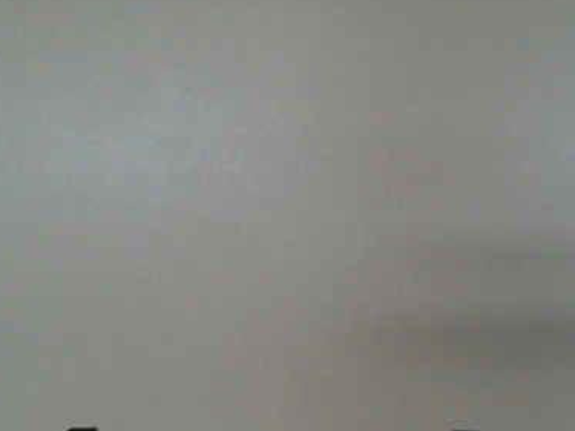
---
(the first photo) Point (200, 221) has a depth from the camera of 643 millimetres.
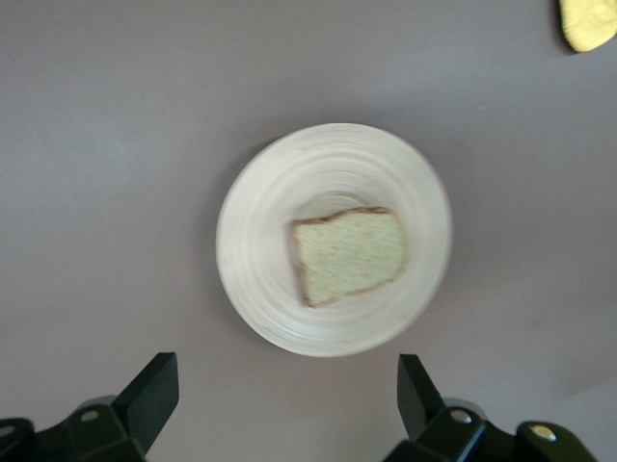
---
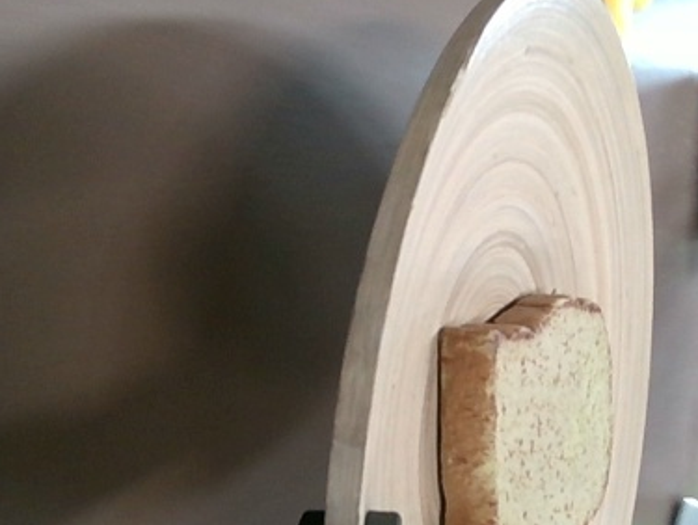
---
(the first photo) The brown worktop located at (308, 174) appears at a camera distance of 631 millimetres.
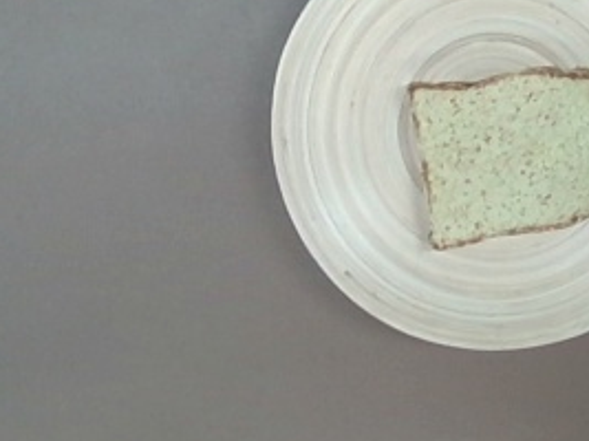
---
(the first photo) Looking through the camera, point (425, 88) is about 619 millimetres away.
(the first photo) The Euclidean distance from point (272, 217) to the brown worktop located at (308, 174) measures 60 millimetres.
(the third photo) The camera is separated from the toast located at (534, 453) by 246 millimetres.
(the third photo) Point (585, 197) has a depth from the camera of 305 millimetres.
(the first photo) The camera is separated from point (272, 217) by 636 millimetres.
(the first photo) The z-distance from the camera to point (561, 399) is 620 millimetres.
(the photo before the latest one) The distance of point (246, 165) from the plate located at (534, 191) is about 108 millimetres.
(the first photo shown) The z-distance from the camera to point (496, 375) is 624 millimetres.
